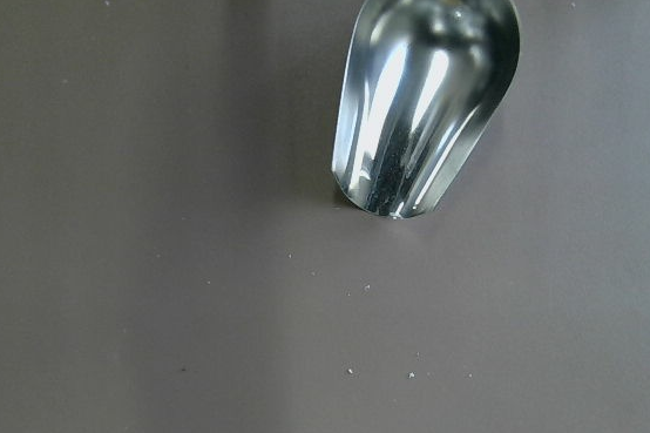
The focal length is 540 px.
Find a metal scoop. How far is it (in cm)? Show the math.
Pixel: (426, 102)
Edge pixels: (342, 88), (491, 113)
Size in pixels = sqrt((491 - 342)^2 + (113 - 88)^2) = 151 px
Real size ≈ 9.1 cm
Depth = focal length * real size / size in pixels = 540 * 9.1 / 151 = 32.5 cm
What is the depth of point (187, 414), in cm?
34.8
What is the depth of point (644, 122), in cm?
35.4
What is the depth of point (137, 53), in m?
0.348
